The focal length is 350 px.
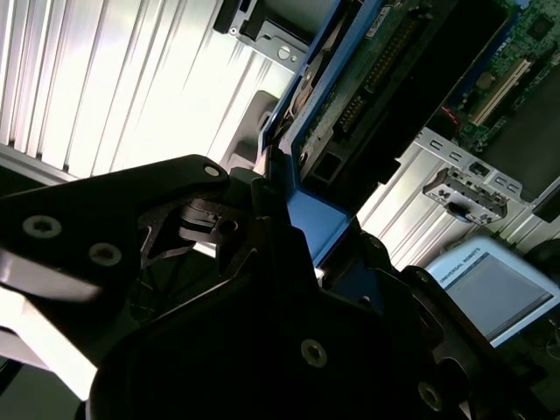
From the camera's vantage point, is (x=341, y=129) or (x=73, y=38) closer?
(x=341, y=129)

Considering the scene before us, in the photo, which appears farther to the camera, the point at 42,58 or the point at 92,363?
the point at 42,58

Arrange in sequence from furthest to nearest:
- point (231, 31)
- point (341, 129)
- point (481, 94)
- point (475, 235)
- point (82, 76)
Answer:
point (475, 235)
point (82, 76)
point (481, 94)
point (231, 31)
point (341, 129)

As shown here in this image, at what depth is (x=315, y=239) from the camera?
0.424 feet

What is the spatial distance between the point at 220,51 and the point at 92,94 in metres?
0.186

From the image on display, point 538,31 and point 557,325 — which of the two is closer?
point 538,31

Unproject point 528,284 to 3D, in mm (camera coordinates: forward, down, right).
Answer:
(558, 124, 409)

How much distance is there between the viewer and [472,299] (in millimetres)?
572

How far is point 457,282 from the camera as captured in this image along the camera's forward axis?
0.551 m

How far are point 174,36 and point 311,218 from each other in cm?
38.9

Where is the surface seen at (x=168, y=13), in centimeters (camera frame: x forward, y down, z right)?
(40.7, -23.2, -13.0)

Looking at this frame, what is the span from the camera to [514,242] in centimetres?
54.8

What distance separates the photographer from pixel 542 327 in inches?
67.39

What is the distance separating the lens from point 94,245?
69 mm

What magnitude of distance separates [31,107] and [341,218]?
522mm

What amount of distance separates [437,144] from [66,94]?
46.4cm

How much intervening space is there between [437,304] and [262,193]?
6.8cm

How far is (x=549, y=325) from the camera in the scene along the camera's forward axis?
5.560 feet

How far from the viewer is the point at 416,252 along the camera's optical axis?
56.5 centimetres

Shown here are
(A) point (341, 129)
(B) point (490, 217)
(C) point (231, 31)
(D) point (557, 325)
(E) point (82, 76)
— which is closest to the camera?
(A) point (341, 129)

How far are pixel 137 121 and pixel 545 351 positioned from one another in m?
2.232

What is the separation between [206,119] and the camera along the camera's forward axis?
18.49 inches

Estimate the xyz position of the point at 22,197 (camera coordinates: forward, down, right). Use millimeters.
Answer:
(71, -2, -53)
